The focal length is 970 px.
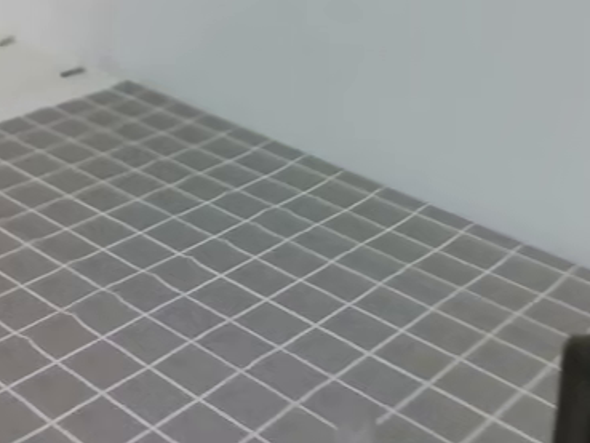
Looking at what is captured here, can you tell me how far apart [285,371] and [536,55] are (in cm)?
31.7

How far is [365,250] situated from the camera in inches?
31.04

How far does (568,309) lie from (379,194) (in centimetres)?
21.5

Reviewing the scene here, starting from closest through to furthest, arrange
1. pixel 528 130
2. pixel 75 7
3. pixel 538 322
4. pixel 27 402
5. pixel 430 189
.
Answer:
pixel 27 402 < pixel 538 322 < pixel 528 130 < pixel 430 189 < pixel 75 7

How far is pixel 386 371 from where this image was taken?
647 mm

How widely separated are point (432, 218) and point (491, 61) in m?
0.145

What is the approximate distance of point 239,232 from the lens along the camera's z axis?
0.803 meters

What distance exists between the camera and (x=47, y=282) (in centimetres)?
71.8

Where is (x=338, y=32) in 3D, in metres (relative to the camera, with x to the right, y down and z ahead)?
(0.039, -0.170, 0.874)

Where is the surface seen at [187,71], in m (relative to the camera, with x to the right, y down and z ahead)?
(-0.114, -0.161, 1.030)

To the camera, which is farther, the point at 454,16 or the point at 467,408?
the point at 454,16

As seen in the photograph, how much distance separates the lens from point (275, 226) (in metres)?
0.816

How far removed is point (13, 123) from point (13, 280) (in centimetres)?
30.8

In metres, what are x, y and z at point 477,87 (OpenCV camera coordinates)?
(0.148, -0.110, 0.798)

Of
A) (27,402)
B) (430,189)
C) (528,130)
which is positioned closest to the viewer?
(27,402)

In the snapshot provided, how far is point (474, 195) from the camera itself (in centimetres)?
83.8

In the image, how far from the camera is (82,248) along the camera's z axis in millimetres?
764

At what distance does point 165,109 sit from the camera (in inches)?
40.78

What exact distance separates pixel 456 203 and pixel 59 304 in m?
0.357

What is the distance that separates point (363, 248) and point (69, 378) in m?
0.274

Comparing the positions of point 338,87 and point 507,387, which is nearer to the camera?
point 507,387

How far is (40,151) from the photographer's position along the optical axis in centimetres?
92.1

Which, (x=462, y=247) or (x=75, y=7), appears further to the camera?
(x=75, y=7)
